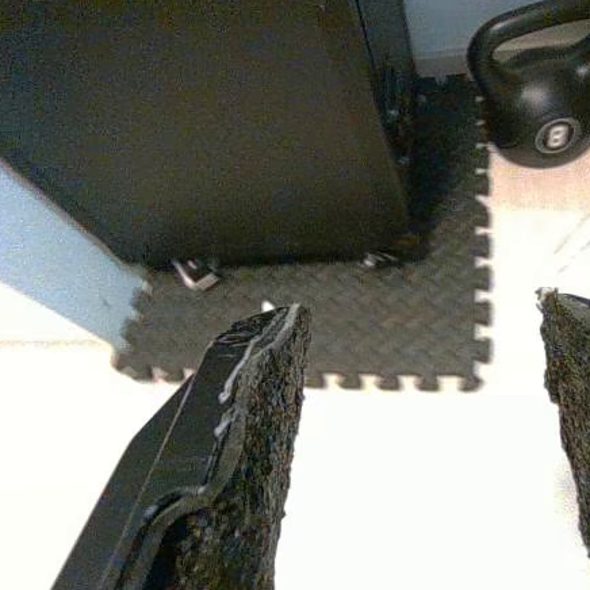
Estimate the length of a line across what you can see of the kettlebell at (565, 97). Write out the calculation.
Actual size ~ 23.0 cm
Endpoints: (537, 3), (582, 151)
Apparent size = sqrt((582 - 537)**2 + (151 - 3)**2) = 155 px
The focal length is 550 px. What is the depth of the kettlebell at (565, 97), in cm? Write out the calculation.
Distance = focal length * actual size / apparent size = 550 * 23.0 / 155 = 81.6 cm
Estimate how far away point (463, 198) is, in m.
0.83
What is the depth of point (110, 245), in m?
0.80
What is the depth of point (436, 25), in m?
0.93
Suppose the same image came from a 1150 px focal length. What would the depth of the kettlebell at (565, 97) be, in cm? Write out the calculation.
Distance = focal length * actual size / apparent size = 1150 * 23.0 / 155 = 170.6 cm
